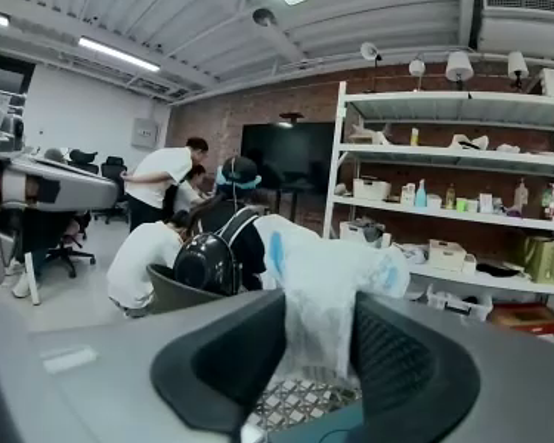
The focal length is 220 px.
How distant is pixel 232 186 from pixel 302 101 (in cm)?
200.6

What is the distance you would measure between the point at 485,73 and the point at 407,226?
1694 mm

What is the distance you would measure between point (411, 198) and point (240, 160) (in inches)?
45.94

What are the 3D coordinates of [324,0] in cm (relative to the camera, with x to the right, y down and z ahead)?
(35.6, -204.0, 144.1)

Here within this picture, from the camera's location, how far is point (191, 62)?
3081mm

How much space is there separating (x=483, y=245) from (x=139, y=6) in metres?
4.303

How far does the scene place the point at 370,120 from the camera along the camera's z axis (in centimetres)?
193.7

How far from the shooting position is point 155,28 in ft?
7.073

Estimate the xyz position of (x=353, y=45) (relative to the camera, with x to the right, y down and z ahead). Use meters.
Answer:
(0.848, -2.081, 2.027)

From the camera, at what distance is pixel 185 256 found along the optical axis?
3.080ft

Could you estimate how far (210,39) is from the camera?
7.704 feet

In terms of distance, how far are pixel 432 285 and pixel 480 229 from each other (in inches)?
29.32

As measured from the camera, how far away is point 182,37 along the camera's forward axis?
2352mm

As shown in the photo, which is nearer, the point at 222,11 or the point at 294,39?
the point at 222,11

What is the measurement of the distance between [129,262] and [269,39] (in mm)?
2509

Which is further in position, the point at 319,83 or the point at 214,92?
the point at 214,92

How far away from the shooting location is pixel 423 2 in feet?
3.584

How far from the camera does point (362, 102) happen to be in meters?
1.533

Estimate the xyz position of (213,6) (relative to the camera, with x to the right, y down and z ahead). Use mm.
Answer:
(-781, -2186, 1707)

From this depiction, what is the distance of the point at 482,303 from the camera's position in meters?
1.062

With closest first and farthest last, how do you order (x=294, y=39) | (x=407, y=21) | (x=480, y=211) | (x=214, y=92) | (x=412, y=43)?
(x=480, y=211) → (x=407, y=21) → (x=412, y=43) → (x=294, y=39) → (x=214, y=92)

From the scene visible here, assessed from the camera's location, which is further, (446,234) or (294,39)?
(294,39)

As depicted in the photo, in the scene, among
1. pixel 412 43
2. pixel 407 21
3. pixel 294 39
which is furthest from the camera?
pixel 294 39
